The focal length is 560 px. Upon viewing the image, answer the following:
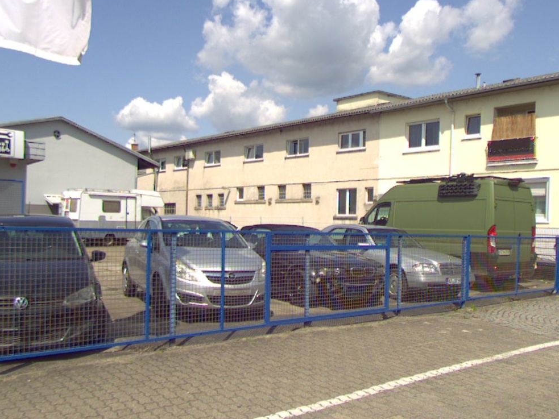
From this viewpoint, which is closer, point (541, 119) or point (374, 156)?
point (541, 119)

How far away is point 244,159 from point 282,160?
3929 millimetres

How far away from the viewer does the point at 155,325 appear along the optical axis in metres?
7.16

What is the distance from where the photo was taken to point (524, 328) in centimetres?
827

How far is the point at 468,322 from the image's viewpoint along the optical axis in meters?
8.48

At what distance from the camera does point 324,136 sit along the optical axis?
32.2 meters

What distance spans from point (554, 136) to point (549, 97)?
155 centimetres

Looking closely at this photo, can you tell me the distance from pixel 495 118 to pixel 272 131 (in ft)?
48.2

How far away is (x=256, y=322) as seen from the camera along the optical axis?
765cm

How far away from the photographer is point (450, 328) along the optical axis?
7925mm

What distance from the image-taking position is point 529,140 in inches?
919

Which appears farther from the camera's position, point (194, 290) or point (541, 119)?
point (541, 119)

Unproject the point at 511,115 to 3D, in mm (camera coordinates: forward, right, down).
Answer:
(23844, 9592, -3720)

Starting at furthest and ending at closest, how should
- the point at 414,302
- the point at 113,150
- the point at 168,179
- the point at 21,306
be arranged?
the point at 168,179
the point at 113,150
the point at 414,302
the point at 21,306

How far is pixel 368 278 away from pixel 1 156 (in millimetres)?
9317

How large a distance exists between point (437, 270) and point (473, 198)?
4241 mm

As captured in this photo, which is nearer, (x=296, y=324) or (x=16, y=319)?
(x=16, y=319)

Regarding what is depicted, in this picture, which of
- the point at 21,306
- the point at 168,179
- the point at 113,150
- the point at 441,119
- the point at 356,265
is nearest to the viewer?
the point at 21,306

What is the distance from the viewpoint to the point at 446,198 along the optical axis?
13.5 metres

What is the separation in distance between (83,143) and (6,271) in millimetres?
31891

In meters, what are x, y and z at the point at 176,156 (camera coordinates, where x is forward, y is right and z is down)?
(44.45, -8.19, -4.00)

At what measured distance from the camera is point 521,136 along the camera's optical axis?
924 inches

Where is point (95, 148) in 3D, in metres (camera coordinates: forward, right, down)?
(35.32, -11.57, -3.68)
